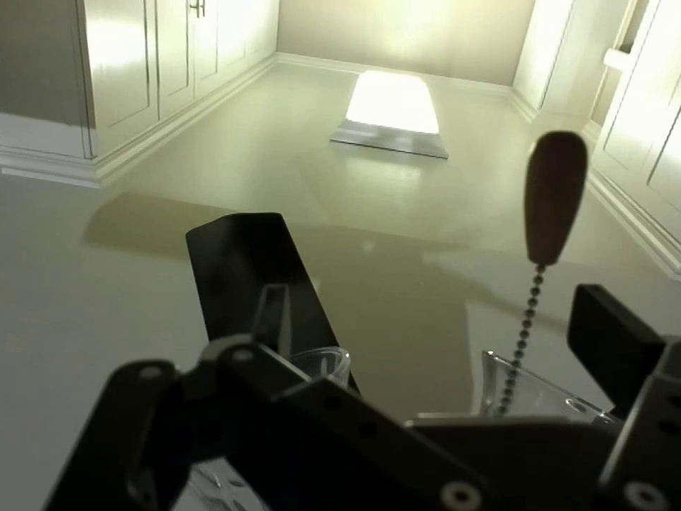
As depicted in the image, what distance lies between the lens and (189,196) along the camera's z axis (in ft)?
5.25

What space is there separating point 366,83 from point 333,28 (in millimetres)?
938

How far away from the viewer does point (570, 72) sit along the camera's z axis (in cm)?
314.9

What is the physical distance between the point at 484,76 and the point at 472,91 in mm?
163

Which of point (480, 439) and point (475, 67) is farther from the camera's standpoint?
point (475, 67)

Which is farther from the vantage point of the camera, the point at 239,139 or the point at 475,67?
the point at 475,67

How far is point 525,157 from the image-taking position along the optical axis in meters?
2.50

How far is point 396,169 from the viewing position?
2110mm

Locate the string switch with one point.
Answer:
[543, 251]

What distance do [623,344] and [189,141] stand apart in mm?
2103

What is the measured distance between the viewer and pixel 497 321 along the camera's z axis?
1214 millimetres

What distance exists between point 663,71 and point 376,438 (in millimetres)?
2203

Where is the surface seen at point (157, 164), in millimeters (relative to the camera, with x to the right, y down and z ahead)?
(-636, -317, 1803)

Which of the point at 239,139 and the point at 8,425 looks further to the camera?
the point at 239,139

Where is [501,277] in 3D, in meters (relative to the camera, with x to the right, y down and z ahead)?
(0.435, 0.060, 1.408)

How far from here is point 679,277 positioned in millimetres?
1563

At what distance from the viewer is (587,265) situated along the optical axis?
1554 mm

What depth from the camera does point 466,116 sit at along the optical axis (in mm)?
3086
